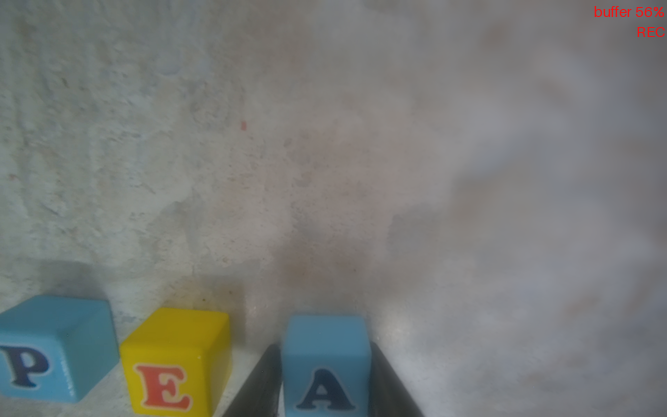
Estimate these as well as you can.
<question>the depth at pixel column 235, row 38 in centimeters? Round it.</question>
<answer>6</answer>
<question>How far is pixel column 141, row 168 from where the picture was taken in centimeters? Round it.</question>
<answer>8</answer>
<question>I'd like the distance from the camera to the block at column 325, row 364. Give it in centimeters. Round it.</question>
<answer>7</answer>
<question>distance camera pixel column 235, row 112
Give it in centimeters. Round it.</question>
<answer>7</answer>
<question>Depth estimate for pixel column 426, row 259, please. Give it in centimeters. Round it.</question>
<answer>8</answer>
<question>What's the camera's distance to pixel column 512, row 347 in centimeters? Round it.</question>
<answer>9</answer>
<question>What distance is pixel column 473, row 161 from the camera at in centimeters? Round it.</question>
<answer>7</answer>
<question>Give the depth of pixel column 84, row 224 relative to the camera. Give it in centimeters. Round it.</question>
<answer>8</answer>
